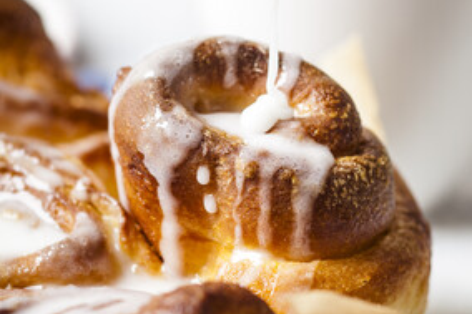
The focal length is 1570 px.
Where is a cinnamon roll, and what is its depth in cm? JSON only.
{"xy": [266, 178], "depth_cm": 35.3}
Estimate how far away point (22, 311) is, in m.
0.34
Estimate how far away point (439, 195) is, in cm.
53.8
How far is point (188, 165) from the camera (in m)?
0.35
